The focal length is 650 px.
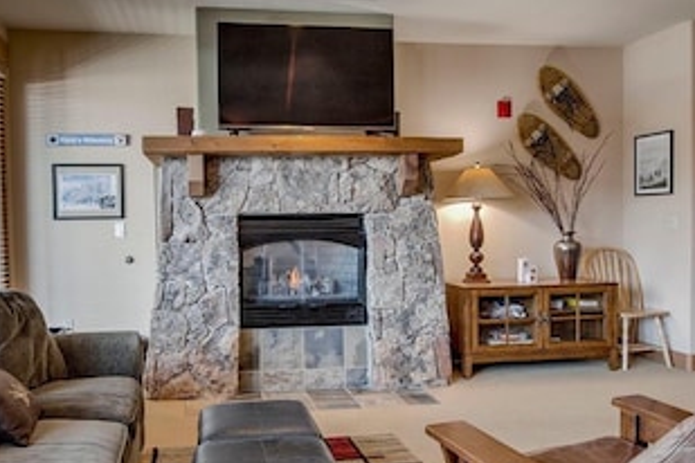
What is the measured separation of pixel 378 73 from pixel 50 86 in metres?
2.44

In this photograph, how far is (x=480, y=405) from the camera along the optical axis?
13.5ft

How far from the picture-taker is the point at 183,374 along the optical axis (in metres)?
4.16

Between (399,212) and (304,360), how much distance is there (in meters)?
1.22

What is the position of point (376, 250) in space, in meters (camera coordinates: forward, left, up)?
(4.57, -0.18, -0.14)

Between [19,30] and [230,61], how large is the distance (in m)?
1.74

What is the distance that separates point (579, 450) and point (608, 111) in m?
4.31

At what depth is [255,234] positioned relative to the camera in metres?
4.41

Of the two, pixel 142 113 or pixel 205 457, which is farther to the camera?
pixel 142 113

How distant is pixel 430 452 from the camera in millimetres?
3238

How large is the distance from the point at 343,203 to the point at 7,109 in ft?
8.41

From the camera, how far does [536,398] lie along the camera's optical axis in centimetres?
427

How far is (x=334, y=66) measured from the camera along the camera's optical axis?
14.7ft

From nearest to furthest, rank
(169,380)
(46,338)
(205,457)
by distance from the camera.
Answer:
(205,457) < (46,338) < (169,380)

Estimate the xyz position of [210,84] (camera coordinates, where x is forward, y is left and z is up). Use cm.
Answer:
(441, 95, 100)

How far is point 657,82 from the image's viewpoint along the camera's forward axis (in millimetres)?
5446

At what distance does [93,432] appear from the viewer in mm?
2124

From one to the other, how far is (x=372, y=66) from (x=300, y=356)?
2.05 metres

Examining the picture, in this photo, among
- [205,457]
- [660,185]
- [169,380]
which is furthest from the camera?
[660,185]

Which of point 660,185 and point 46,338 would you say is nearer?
point 46,338

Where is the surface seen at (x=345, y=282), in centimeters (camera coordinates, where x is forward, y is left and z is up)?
(469, 4, -36)

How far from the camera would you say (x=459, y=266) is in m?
5.46

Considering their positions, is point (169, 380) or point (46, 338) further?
point (169, 380)
